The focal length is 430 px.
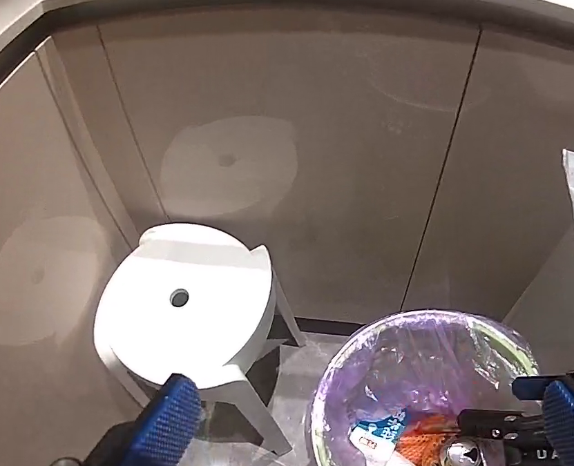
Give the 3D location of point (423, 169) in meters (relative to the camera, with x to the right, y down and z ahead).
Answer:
(0.183, -0.088, 0.552)

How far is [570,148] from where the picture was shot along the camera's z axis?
0.456m

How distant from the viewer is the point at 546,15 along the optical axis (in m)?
0.334

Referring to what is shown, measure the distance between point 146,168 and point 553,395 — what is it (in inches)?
25.26

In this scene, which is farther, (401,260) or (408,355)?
(401,260)

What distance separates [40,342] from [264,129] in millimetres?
429

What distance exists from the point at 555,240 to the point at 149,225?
719 mm

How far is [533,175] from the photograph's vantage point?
0.511 metres

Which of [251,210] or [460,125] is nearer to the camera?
[460,125]

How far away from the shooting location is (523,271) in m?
0.687

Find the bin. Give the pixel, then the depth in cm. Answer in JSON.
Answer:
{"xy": [340, 370], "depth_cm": 43.5}

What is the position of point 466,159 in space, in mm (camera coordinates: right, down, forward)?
(232, -101, 520)

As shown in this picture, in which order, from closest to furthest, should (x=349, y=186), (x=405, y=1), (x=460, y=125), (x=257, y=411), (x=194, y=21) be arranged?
(x=405, y=1), (x=194, y=21), (x=460, y=125), (x=349, y=186), (x=257, y=411)

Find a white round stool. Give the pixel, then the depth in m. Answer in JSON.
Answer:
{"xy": [185, 302], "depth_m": 0.650}

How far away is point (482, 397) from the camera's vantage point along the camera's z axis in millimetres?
433

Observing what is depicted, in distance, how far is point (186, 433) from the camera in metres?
0.104

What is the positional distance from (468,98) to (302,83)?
0.196 meters

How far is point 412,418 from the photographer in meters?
0.569

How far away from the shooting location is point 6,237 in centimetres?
44.8
